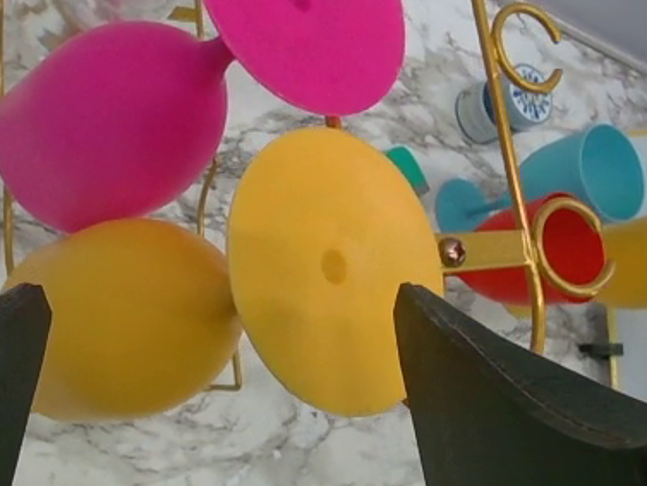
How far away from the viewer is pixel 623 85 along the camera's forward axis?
0.921m

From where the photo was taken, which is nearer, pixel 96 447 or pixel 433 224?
pixel 96 447

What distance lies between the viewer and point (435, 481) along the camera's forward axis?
123mm

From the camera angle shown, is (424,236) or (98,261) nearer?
(424,236)

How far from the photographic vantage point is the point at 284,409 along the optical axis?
21.65 inches

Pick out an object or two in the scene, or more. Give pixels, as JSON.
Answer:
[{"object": "yellow glass", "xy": [126, 318]}, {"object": "pink glass", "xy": [108, 121]}]

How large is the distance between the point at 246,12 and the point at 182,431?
0.392 meters

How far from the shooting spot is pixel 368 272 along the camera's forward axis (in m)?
0.185

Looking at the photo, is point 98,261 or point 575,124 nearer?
point 98,261

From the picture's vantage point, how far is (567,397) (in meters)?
0.089

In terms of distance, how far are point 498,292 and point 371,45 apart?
0.379 metres

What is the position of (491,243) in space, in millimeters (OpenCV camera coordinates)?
(54, 0, 227)

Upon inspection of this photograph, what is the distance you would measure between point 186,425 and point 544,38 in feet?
2.081

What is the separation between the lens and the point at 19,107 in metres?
0.260

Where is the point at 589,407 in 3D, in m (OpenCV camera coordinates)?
(0.031, 0.019, 0.084)

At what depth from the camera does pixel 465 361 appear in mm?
105

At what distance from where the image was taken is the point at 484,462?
98mm

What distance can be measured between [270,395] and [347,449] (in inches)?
3.43
